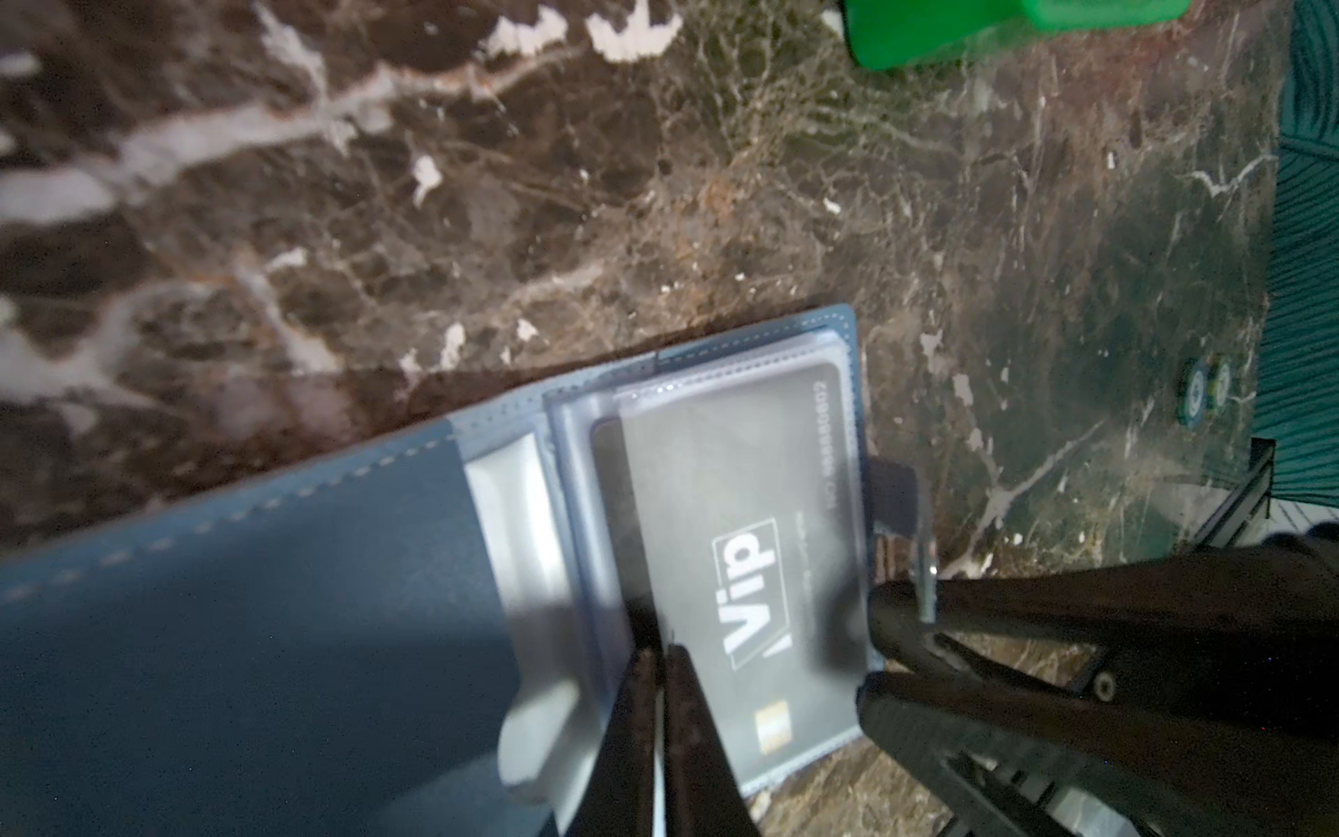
(1) Measure longest side of the black VIP credit card @ (722, 469). (Unit: centimetres)
Solution: ~8.5 centimetres.
(2) How far into the scene is the black VIP credit card @ (722, 469), counting from the camera, in centimetres?
Solution: ~9.5 centimetres.
